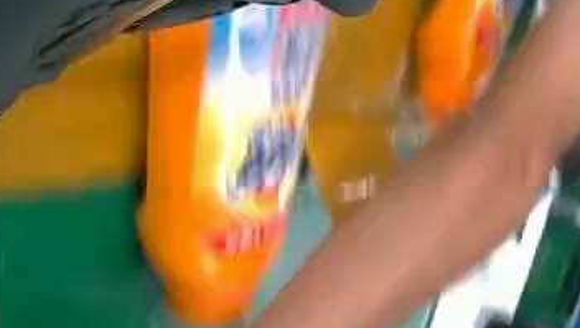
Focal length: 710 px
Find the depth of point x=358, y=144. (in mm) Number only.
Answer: 538
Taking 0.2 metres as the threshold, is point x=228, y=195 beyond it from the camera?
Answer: Yes.
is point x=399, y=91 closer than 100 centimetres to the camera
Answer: Yes.
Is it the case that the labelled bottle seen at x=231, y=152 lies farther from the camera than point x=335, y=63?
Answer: No.
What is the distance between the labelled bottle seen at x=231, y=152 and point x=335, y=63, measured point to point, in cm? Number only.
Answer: 15.0
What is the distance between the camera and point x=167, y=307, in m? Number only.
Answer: 0.453
